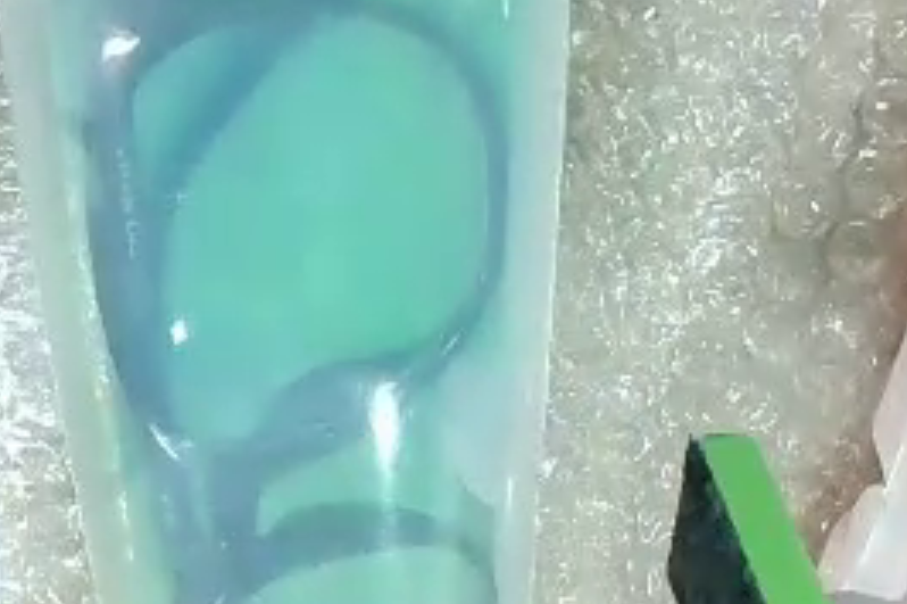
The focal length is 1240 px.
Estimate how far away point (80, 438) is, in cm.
15.7
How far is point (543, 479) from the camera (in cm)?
17.1
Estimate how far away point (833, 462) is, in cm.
16.6
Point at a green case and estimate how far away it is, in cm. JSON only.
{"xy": [294, 342], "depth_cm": 13.9}
